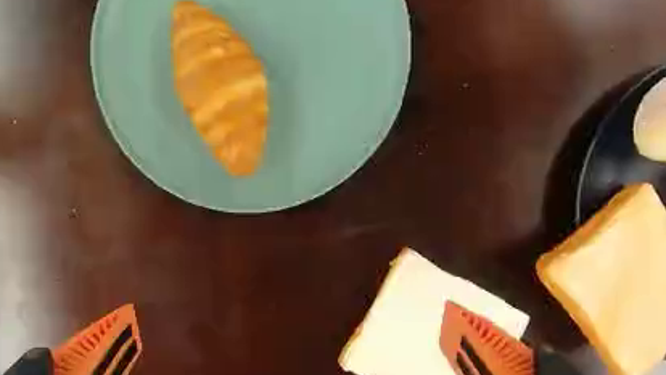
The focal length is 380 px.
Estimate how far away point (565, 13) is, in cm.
30.1
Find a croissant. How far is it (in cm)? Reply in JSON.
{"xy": [217, 71], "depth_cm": 27.4}
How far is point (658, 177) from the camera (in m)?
0.300
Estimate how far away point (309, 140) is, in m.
0.310
